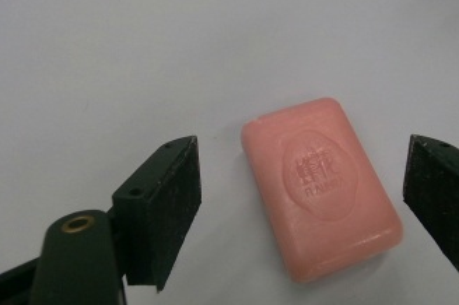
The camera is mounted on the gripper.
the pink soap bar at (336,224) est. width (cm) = 5
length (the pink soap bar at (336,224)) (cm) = 7
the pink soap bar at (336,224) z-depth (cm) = 12
